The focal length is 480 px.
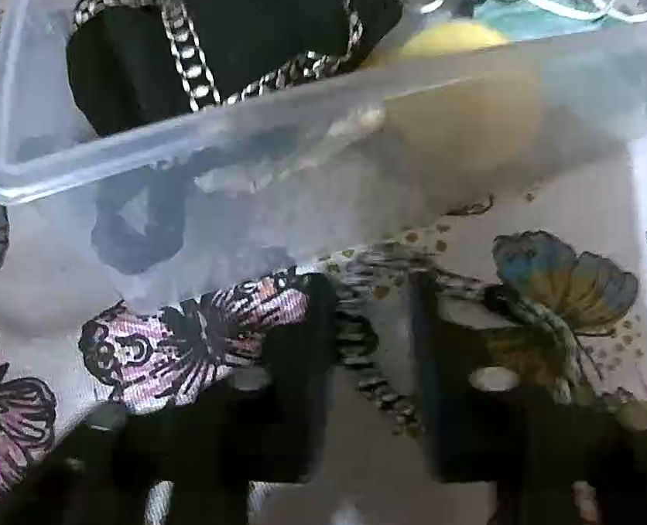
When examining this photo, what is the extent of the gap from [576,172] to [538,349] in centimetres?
7.1

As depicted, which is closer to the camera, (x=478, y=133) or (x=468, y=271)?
(x=478, y=133)

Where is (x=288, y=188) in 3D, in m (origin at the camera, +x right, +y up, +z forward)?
(-0.007, 0.014, 0.092)

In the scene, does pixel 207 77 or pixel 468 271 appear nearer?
pixel 207 77

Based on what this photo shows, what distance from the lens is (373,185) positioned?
0.105m

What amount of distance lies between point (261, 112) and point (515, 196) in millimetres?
106

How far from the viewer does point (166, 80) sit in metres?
0.102

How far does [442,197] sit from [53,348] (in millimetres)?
117

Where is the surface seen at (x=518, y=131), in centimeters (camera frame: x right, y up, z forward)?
(4.9, 3.2, 10.9)

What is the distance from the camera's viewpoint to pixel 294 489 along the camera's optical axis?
0.355 feet

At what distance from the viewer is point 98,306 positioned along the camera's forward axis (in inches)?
4.82

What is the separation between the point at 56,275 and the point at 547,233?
15.3 cm

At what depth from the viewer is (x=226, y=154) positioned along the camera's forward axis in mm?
74

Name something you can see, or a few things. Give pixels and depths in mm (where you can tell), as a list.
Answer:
- metal chain (185,46)
- black-and-white patterned cord (374,366)
- bin (95,164): 65 mm

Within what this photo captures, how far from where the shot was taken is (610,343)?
0.415 ft

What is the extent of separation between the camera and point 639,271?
14.0 cm

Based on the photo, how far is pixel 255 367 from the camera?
88 mm

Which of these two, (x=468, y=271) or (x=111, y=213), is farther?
(x=468, y=271)
